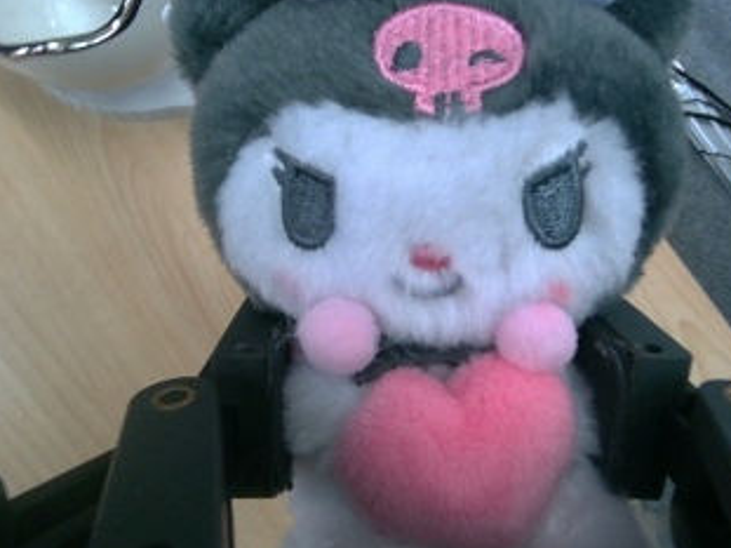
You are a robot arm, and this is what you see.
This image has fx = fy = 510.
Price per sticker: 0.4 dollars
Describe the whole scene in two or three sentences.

A plush character with a dark hood, a white face and a pink heart is held between black gripper jaws. Behind it is a light wood-grain surface, with part of a white object with a shiny metallic edge at the top left. A grey surface is visible at the right.

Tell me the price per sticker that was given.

The price per sticker is 0.4 dollars.

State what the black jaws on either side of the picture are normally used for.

Gripping and holding objects

Looking at this photo, what's the depth of the surface at [553, 170]?

The camera is 70 millimetres from the surface at [553, 170].

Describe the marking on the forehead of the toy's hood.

It is an embroidered pink skull with dark eyes, one of which appears to be winking.

